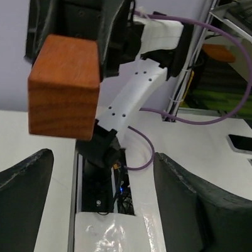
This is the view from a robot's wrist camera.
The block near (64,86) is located 58 mm from the end effector's fingertips.
